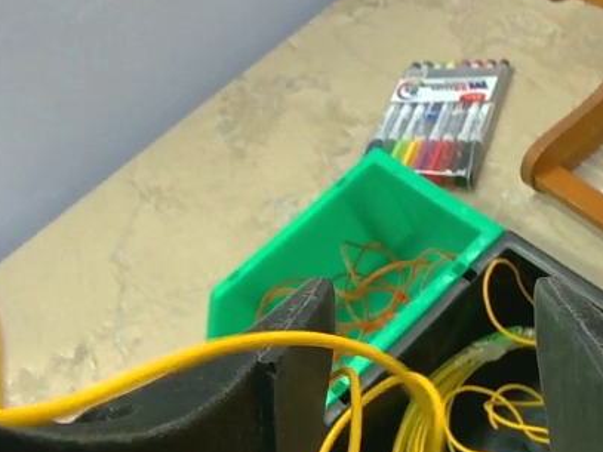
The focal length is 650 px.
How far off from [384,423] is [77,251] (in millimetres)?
397

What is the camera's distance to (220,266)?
54.7cm

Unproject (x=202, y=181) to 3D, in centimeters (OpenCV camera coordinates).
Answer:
(-8.8, -4.1, 62.9)

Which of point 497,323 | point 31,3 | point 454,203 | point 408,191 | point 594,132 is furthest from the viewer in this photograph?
point 31,3

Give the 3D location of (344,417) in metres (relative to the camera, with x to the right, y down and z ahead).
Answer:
(0.022, 0.094, 0.318)

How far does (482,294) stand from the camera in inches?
13.25

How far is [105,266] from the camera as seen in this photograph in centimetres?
61.1

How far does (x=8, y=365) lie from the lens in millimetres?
585

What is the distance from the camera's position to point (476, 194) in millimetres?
470

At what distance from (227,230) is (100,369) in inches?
5.68

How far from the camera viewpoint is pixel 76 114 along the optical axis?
0.71 m

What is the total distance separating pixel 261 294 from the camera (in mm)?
421

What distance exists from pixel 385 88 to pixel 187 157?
206 mm

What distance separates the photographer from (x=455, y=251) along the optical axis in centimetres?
40.8

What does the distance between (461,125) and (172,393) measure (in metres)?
0.46

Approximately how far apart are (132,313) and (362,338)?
215 millimetres

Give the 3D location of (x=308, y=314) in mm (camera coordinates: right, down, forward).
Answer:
(2, 16, 121)

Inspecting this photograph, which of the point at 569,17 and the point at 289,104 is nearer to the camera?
the point at 569,17

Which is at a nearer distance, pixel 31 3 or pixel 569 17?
pixel 569 17

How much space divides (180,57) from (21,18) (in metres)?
0.15

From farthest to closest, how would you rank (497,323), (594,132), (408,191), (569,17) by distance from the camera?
(569,17) > (594,132) > (408,191) > (497,323)

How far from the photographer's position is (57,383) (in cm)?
54.6

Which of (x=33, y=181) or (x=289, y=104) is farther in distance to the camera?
(x=33, y=181)
